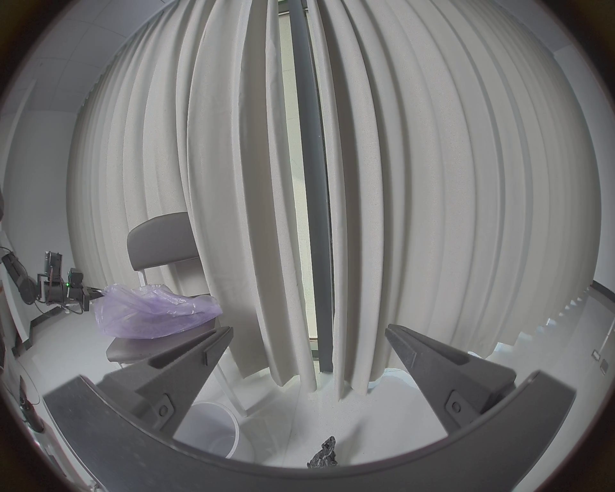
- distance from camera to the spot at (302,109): 448 mm
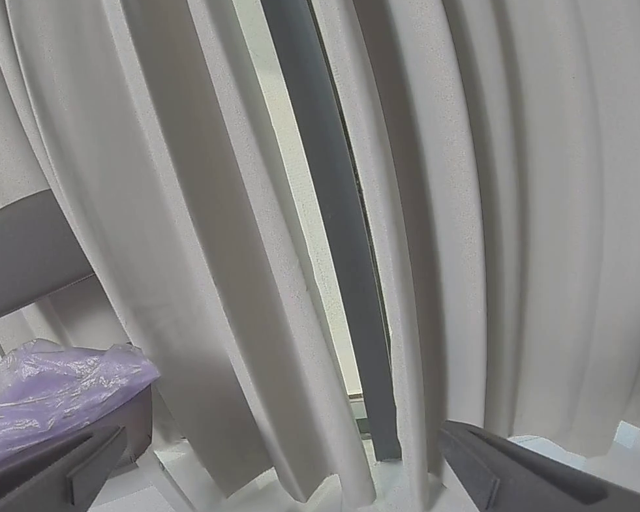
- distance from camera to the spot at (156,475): 387 mm
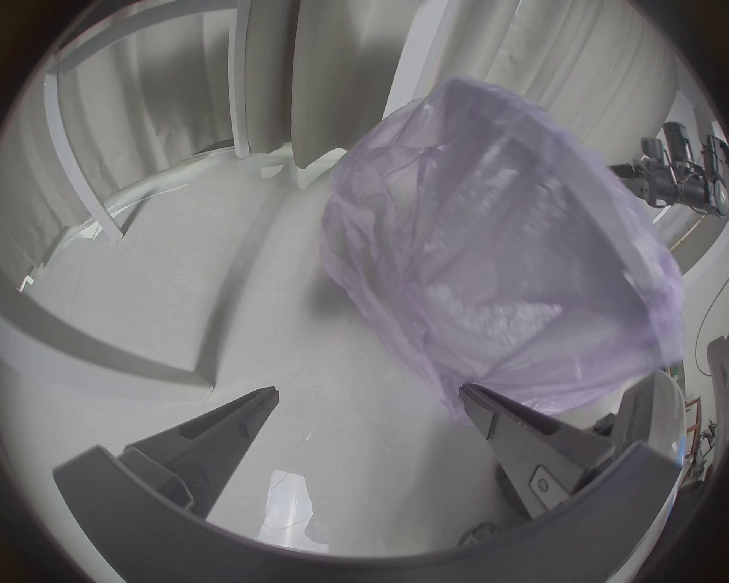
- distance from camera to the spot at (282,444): 162 mm
